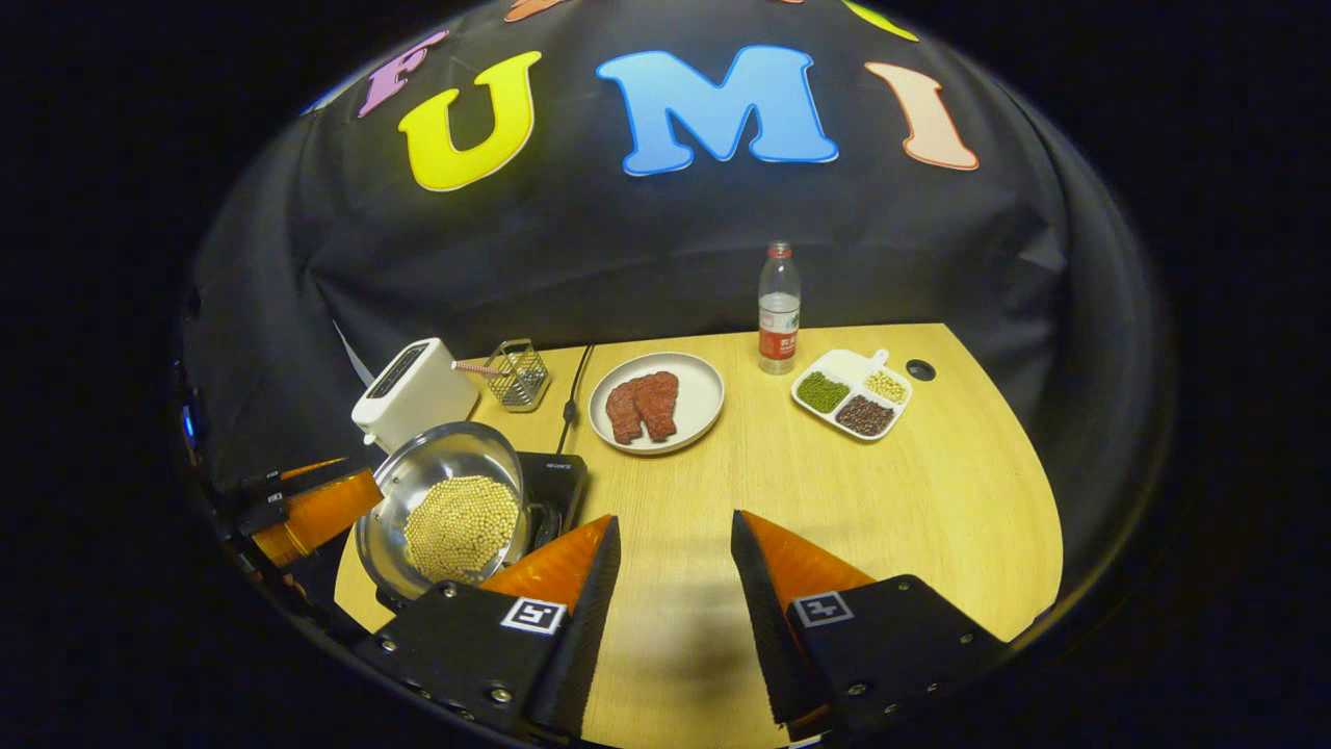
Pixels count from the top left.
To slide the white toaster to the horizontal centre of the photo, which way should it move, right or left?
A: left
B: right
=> B
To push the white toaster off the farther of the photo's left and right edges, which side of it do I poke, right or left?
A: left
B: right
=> A
